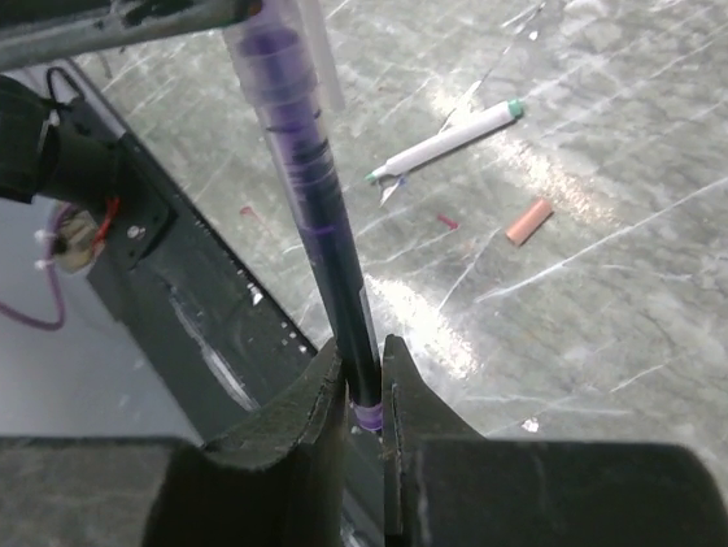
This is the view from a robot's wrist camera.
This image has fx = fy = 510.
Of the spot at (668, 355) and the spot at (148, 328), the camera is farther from the spot at (148, 328).
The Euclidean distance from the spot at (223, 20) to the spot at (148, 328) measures 16.8 inches.
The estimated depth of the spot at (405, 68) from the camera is 14.4 inches.
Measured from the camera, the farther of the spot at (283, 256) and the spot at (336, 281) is the spot at (283, 256).
